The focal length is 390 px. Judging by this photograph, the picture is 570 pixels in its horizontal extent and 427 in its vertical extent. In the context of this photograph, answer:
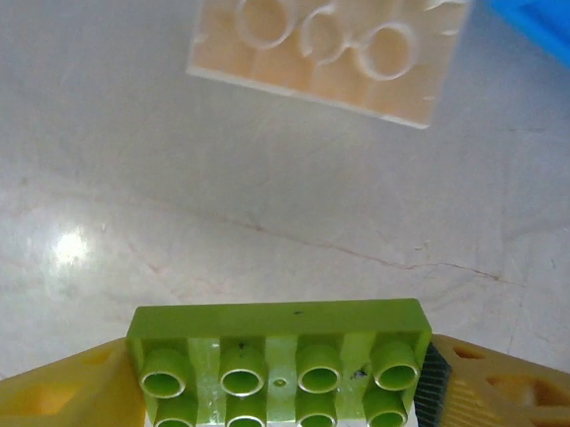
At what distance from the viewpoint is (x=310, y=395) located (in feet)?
0.282

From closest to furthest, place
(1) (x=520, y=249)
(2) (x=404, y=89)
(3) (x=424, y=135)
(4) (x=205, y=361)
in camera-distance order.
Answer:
(4) (x=205, y=361) < (2) (x=404, y=89) < (3) (x=424, y=135) < (1) (x=520, y=249)

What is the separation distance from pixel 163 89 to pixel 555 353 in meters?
0.193

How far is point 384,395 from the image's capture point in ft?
0.286

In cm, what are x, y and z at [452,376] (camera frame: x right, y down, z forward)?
(3.3, 3.2, 7.6)

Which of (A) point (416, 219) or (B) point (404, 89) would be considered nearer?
(B) point (404, 89)

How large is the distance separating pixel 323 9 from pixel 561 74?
8.8 cm

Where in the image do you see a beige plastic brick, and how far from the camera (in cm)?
(330, 49), 9.7 cm

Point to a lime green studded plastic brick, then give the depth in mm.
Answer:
(279, 338), 78 mm

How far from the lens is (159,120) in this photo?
11.8 centimetres

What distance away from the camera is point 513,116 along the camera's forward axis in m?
0.130

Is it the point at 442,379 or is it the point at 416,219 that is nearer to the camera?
the point at 442,379

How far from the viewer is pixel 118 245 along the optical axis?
0.430 feet

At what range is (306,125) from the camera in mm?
124

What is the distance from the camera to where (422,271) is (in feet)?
0.488

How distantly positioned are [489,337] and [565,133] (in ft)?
0.282

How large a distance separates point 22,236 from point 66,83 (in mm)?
54

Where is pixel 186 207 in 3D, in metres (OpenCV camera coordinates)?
(-0.033, -0.002, 0.129)

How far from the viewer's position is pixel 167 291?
14.0 cm
